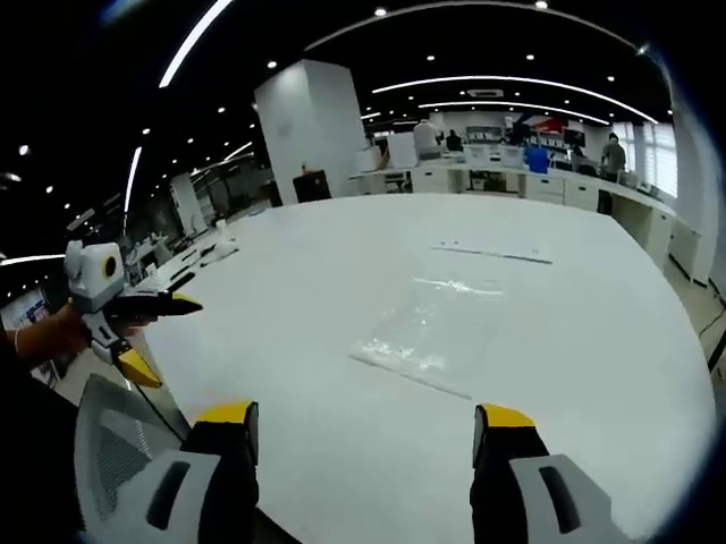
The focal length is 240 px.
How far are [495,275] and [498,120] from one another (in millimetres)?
7082

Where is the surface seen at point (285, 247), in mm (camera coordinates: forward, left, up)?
(762, 264, 136)

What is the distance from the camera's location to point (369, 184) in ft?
9.005

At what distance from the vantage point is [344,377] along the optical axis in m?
0.287

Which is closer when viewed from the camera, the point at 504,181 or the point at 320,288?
the point at 320,288

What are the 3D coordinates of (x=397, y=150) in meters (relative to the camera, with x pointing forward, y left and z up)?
(2.033, -0.322, 1.346)

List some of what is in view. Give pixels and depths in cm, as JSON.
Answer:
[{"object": "pillar", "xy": [312, 130], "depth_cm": 213.5}, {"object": "strip", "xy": [494, 254], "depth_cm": 47.4}]

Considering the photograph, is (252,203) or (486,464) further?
(252,203)

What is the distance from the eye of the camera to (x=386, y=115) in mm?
4713

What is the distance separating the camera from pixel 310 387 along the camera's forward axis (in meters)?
0.281

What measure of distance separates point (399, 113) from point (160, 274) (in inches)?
236.69

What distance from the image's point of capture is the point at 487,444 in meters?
0.067

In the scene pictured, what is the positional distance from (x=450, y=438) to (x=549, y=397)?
0.415ft

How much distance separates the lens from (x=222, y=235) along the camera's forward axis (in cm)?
122.3

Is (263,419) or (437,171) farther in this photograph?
(437,171)

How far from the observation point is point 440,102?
4359 millimetres

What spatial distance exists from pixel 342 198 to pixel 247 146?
207.80 inches

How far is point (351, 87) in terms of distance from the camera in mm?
2208
